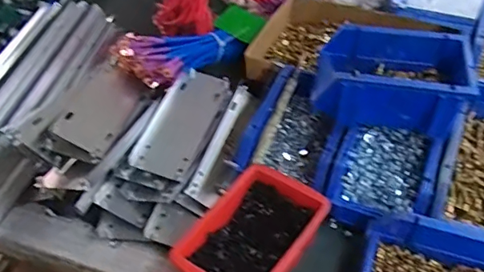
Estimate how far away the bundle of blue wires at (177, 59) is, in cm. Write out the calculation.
Edge pixels: (110, 53), (245, 47)
Actual size ~ 18.3 cm
Size in the image = sqrt((245 - 110)**2 + (53 - 47)**2) = 135 px
Focal length ~ 500 px
Distance from the camera = focal length * actual size / size in the image = 500 * 18.3 / 135 = 67.8 cm
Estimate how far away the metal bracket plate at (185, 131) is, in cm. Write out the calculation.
Edge pixels: (211, 75), (152, 173)
Actual size ~ 13.9 cm
Size in the image = sqrt((211 - 152)**2 + (173 - 75)**2) = 114 px
Distance from the camera = focal length * actual size / size in the image = 500 * 13.9 / 114 = 61.0 cm
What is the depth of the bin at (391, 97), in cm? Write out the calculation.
Edge pixels: (317, 70), (478, 90)
Actual size ~ 17.9 cm
Size in the image = sqrt((478 - 317)**2 + (90 - 70)**2) = 162 px
Distance from the camera = focal length * actual size / size in the image = 500 * 17.9 / 162 = 55.2 cm
